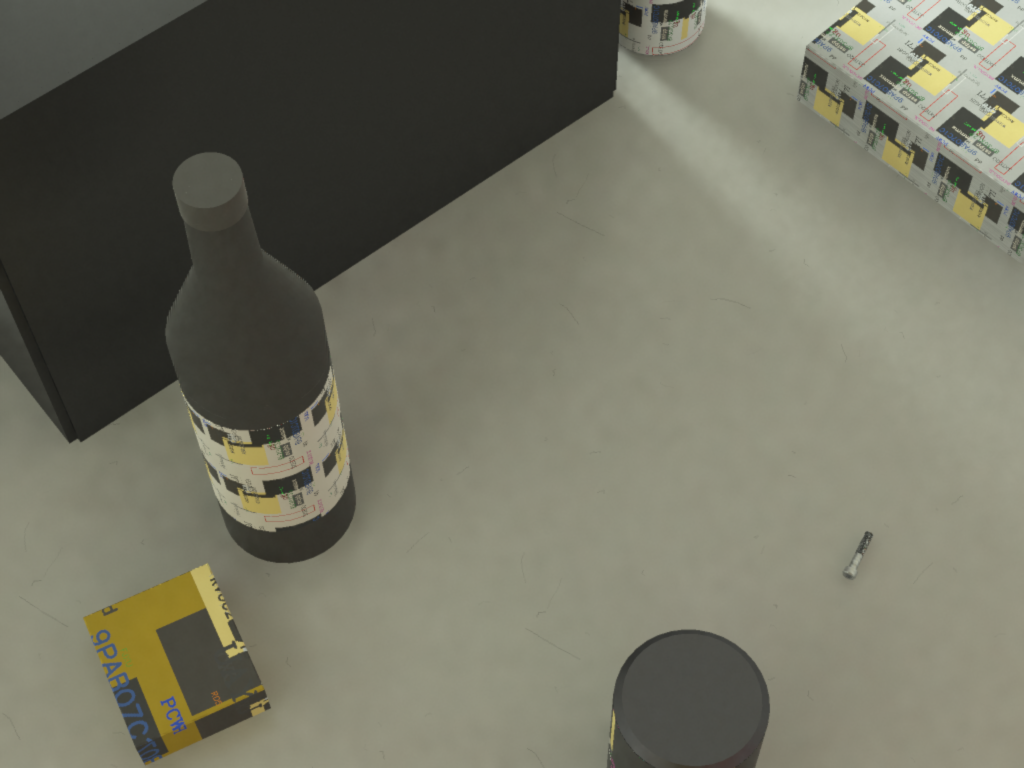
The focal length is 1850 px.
Question: What's the depth to the bolt @ [857, 557]?
Answer: 102.2 centimetres

Question: What's the depth to the bottle @ [257, 376]?
Answer: 86.8 centimetres

Question: What's the depth to the box @ [176, 664]?
Answer: 97.1 centimetres

Question: What's the depth to the point at [950, 141]?
Answer: 111.1 centimetres

Question: What's the depth to the point at [639, 147]?
Answer: 117.9 centimetres

